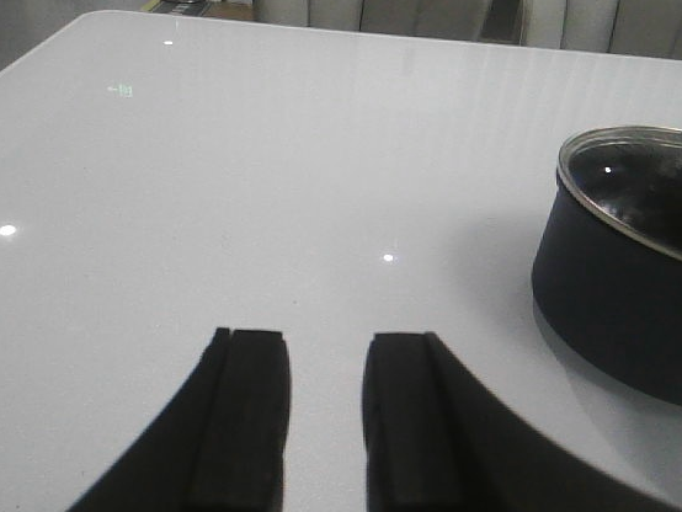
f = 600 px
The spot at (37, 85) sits 596 millimeters from the camera.
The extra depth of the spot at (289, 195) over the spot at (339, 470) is 196 millimeters.
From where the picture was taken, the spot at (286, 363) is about 103 millimeters away.
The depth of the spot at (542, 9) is 1184 millimeters.
